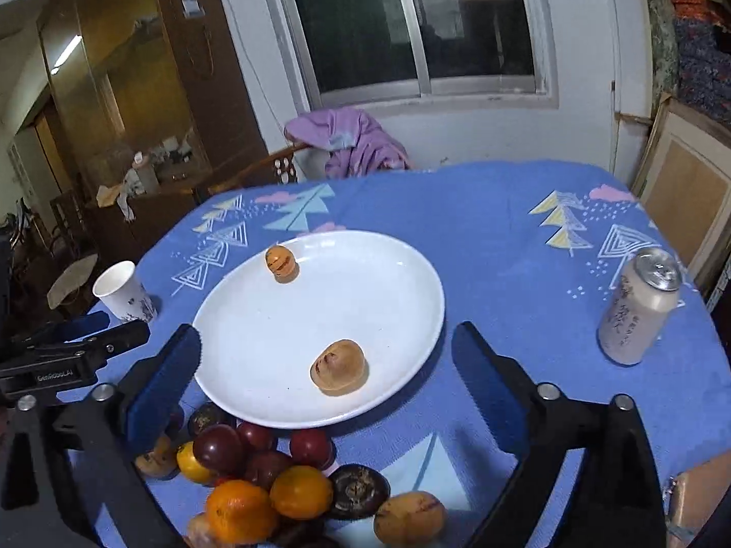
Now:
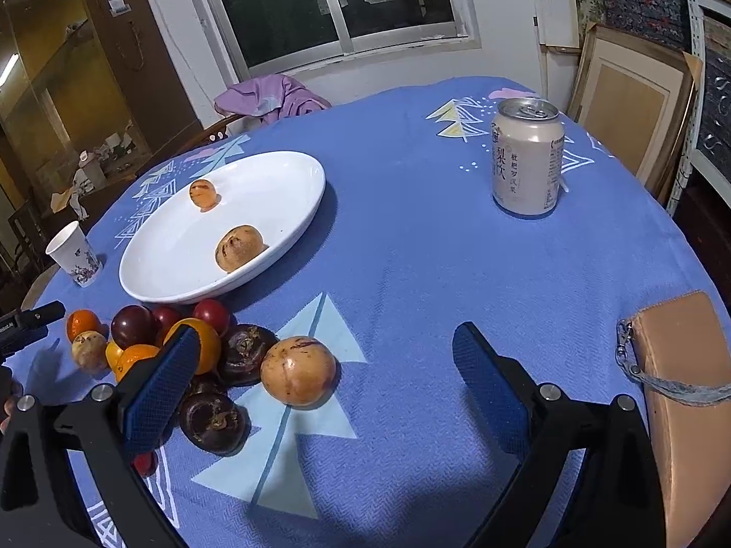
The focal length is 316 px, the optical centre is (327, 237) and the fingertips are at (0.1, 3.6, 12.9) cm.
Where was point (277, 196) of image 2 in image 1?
[380, 298]
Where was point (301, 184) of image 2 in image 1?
[415, 300]
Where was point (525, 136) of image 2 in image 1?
[651, 303]
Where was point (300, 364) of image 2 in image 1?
[421, 526]
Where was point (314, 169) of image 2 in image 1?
[433, 285]
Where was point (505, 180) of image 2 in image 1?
[618, 334]
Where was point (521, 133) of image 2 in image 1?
[649, 300]
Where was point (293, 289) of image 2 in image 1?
[401, 422]
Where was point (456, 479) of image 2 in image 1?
out of view
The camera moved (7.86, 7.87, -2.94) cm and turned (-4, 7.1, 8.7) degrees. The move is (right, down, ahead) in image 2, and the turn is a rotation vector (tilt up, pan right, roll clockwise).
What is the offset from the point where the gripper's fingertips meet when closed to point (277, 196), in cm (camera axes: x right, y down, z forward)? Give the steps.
Same point in image 1: (380, 298)
Lens distortion: small
Corrected for the turn = (380, 298) rotated by (4, -7.1, -8.7) degrees = (347, 269)
Shift in y = 269 - 196 = 73 px
Pixels from centre = 269 - 237 = 32 px
Depth = (focal length * move down - pixels from centre * move ahead) / shift = (316 * 7.87 - 32 * (-2.94)) / 73 = (2486.92 - (-94.08)) / 73 = 2581 / 73 = 35.4 cm
Right of the camera = (x - centre x) * depth / focal length = (277 - 327) * 35.4 / 316 = -5.6 cm
Down from the camera = (y - centre y) * depth / focal length = (196 - 237) * 35.4 / 316 = -4.6 cm
From the fingertips = (right, down, depth) - fingertips = (-5.6, -4.6, 35.4) - (0.1, 3.6, 12.9) = (-5.7, -8.2, 22.5) cm
Between the fingers? no
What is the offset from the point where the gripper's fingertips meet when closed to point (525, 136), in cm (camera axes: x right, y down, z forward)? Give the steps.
Same point in image 1: (651, 303)
Lens distortion: too large to triangulate
Depth: about 19.2 cm
Right of the camera: about 14.7 cm
Down from the camera: about -7.5 cm
From the fingertips = (right, down, depth) - fingertips = (14.7, -7.5, 19.2) - (0.1, 3.6, 12.9) = (14.6, -11.1, 6.3) cm
Between the fingers? no
